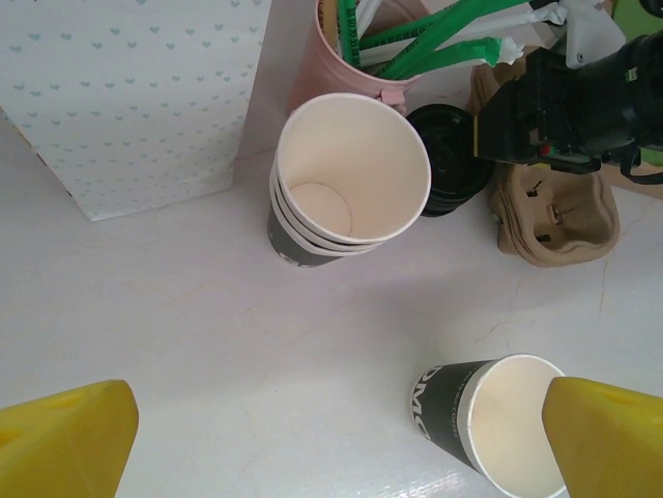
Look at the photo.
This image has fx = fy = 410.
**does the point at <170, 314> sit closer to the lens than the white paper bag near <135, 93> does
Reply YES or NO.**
NO.

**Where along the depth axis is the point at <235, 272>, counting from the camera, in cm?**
Roughly 33.2 cm.

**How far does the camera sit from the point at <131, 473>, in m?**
Roughly 0.280 m.

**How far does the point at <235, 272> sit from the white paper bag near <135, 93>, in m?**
Roughly 0.172 m.

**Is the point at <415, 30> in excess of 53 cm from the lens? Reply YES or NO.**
NO.

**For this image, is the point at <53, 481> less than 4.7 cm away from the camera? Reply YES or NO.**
NO.

